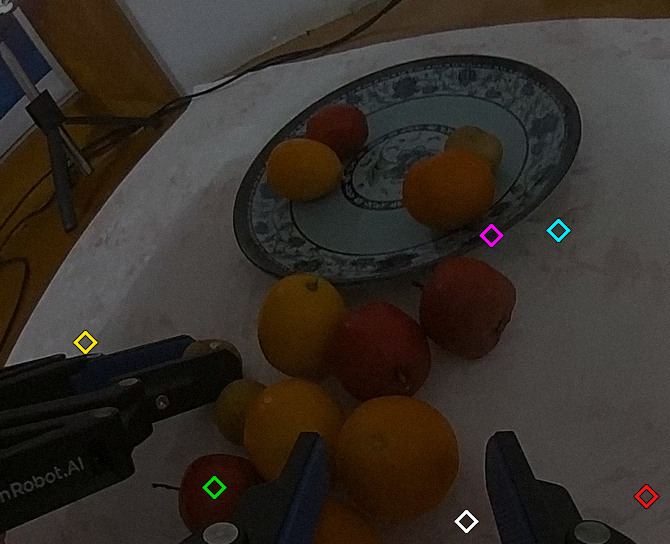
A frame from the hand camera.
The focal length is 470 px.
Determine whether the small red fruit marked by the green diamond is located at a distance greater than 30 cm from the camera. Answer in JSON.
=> {"answer": false}
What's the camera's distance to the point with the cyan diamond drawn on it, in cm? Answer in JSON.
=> {"answer_cm": 17.1}
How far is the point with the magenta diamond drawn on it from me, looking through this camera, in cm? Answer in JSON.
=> {"answer_cm": 16.0}
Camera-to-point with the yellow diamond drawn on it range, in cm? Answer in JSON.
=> {"answer_cm": 27.3}
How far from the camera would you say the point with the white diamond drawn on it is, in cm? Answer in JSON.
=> {"answer_cm": 12.0}
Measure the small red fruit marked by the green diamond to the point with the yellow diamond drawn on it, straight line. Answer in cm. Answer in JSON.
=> {"answer_cm": 18.6}
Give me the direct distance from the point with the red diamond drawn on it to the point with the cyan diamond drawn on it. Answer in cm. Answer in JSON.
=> {"answer_cm": 10.8}
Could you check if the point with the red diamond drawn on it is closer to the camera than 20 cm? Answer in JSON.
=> {"answer": true}
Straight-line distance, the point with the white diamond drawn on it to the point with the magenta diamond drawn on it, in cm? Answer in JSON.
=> {"answer_cm": 9.6}
